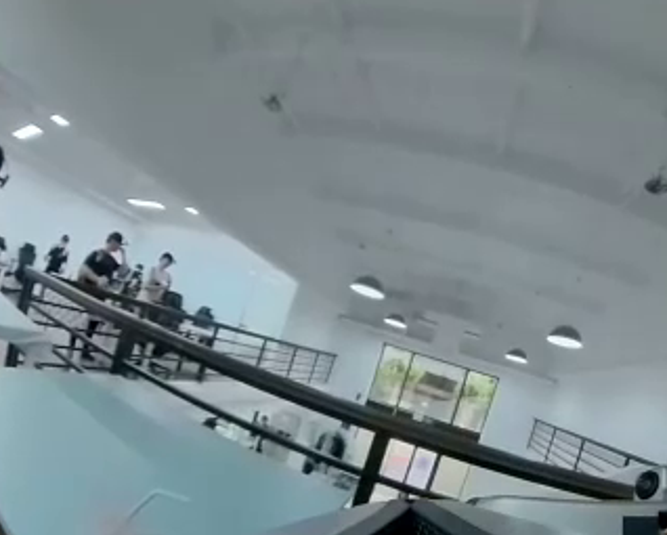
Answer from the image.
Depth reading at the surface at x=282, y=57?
About 315 cm.
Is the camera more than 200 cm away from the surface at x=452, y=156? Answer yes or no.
Yes
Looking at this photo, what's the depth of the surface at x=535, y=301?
Maybe 507 cm.
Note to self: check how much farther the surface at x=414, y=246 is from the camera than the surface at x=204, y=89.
About 219 cm further away.
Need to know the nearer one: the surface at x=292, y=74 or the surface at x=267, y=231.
The surface at x=292, y=74 is the nearer one.
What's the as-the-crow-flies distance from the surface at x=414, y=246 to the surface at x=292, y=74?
Close to 332 cm.
